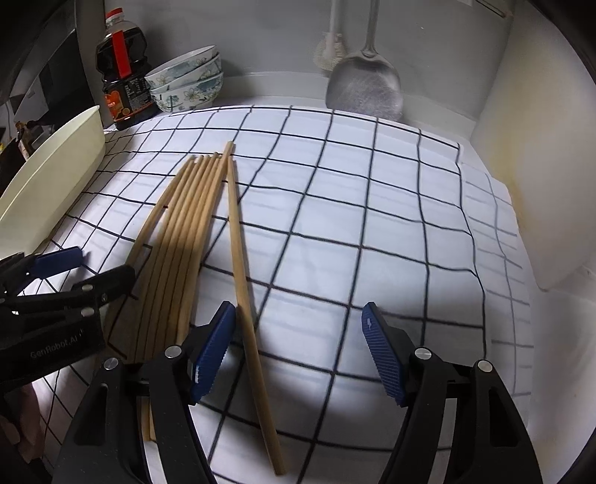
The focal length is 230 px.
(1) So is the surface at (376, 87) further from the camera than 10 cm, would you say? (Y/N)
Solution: Y
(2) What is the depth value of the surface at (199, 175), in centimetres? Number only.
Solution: 18.2
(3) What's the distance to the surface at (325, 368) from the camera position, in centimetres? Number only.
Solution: 10.7
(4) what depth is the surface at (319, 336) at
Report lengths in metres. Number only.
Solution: 0.116
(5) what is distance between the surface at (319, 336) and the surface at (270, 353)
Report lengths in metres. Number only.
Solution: 0.027
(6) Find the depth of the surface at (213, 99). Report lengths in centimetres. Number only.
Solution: 27.0
